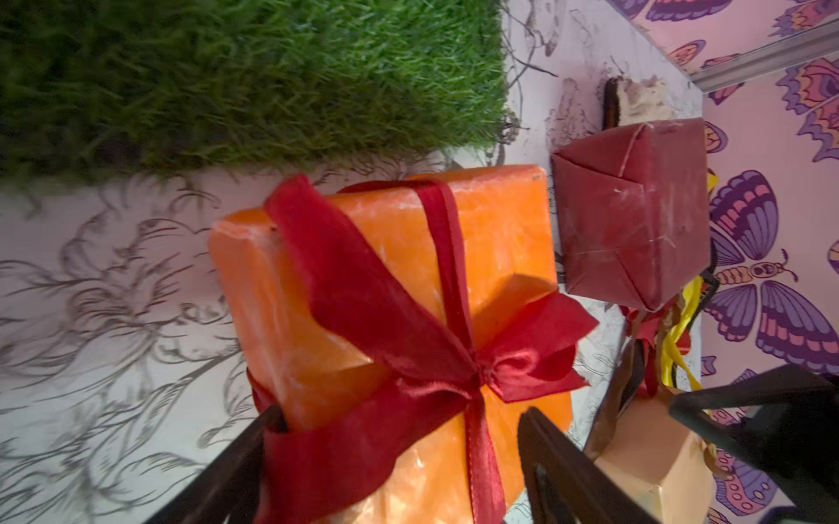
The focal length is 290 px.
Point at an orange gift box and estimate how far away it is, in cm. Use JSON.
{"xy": [313, 370], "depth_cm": 7.6}
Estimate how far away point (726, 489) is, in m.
0.562
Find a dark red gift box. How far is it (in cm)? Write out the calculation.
Location: (630, 175)
Endpoints: (627, 126), (639, 308)
Apparent size = √((639 − 627)² + (308 − 126)²) = 182 px
True size ≈ 13.6 cm
Distance from the camera = focal length × true size / apparent size = 290 × 13.6 / 182 = 21.7 cm
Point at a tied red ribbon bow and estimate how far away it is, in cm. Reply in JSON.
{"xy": [313, 486], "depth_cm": 7.0}
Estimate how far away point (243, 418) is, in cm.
13.9
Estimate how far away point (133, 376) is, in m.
0.118
